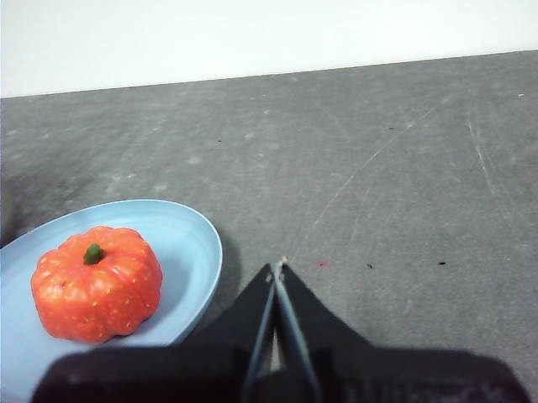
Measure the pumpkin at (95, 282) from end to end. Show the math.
Actual size: about 7.4 cm
Edges: (78, 234), (115, 334)
Size in pixels = sqrt((115 - 78)^2 + (334 - 234)^2) = 107 px
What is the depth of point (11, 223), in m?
0.35
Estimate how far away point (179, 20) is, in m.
0.71
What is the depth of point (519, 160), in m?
0.39
